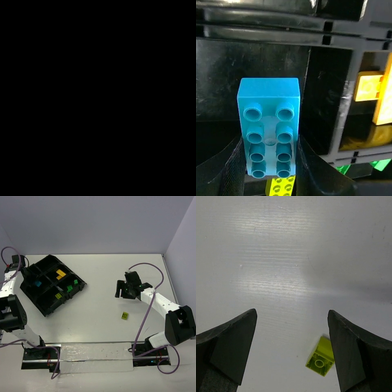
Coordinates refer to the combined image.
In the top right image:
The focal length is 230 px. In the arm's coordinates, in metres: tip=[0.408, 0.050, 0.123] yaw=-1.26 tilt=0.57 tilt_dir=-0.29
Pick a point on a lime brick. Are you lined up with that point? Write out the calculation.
Lime brick: pixel (281, 188)
Where the gripper would land: (271, 137)
Gap right in the image ≈ 0.038 m
Gap up in the image ≈ -0.127 m
Image right, in the arm's axes = (cos(yaw), sin(yaw)) = (cos(-1.26), sin(-1.26)) = (0.306, -0.952)
Image up, in the arm's axes = (-sin(yaw), cos(yaw)) = (0.952, 0.306)
Move = gap right * image right + gap up * image up = 0.038 * (0.306, -0.952) + (-0.127) * (0.952, 0.306) = (-0.109, -0.075) m
New position = tip + move = (0.408, 0.050) + (-0.109, -0.075) = (0.299, -0.025) m
Length of the move = sqrt((-0.109)^2 + (-0.075)^2) = 0.132 m
Lined up (within 0.02 m)? 0.132 >= 0.02, so no
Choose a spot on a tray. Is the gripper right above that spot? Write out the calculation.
Tray: pixel (212, 80)
Where the gripper would land: (271, 137)
Gap right in the image ≈ -0.029 m
Gap up in the image ≈ 0.010 m
Image right, in the arm's axes = (cos(yaw), sin(yaw)) = (cos(-1.26), sin(-1.26)) = (0.306, -0.952)
Image up, in the arm's axes = (-sin(yaw), cos(yaw)) = (0.952, 0.306)
Move = gap right * image right + gap up * image up = -0.029 * (0.306, -0.952) + 0.010 * (0.952, 0.306) = (0.001, 0.031) m
New position = tip + move = (0.408, 0.050) + (0.001, 0.031) = (0.409, 0.081) m
Length of the move = sqrt(0.001^2 + 0.031^2) = 0.031 m
Lined up (within 0.02 m)? 0.031 >= 0.02, so no
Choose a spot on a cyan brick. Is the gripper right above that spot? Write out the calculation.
Cyan brick: pixel (269, 126)
Where the gripper would land: (271, 137)
Gap right in the image ≈ -0.007 m
Gap up in the image ≈ 0.018 m
Image right, in the arm's axes = (cos(yaw), sin(yaw)) = (cos(-1.26), sin(-1.26)) = (0.306, -0.952)
Image up, in the arm's axes = (-sin(yaw), cos(yaw)) = (0.952, 0.306)
Move = gap right * image right + gap up * image up = -0.007 * (0.306, -0.952) + 0.018 * (0.952, 0.306) = (0.015, 0.012) m
New position = tip + move = (0.408, 0.050) + (0.015, 0.012) = (0.423, 0.062) m
Length of the move = sqrt(0.015^2 + 0.012^2) = 0.019 m
Lined up (within 0.02 m)? 0.019 < 0.02, so yes
